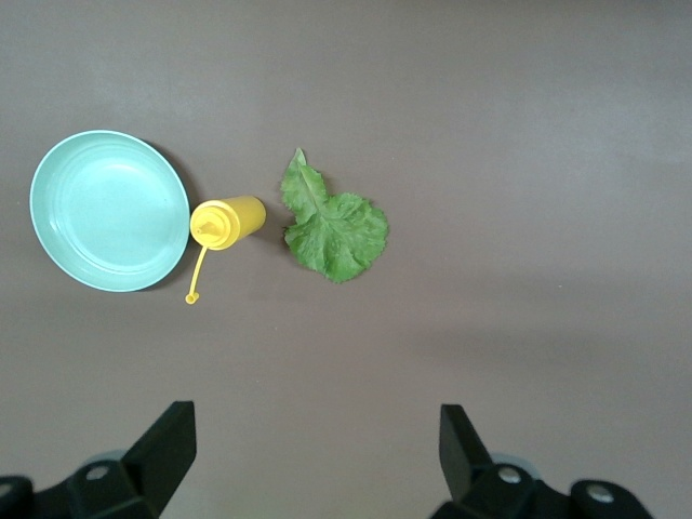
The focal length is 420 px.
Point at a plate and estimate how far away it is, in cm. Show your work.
Position in the image: (109, 204)
Opposite edges: (109, 131), (109, 290)
Size in pixels = 290 − 131 = 159 px
Actual size ≈ 19.8 cm
Depth = focal length × actual size ÷ size in pixels = 420 × 19.8 ÷ 159 = 52.3 cm
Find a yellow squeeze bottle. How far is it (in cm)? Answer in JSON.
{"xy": [220, 222], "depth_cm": 38.6}
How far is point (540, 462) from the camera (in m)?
0.60
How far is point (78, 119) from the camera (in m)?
0.51
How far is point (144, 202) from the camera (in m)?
0.53
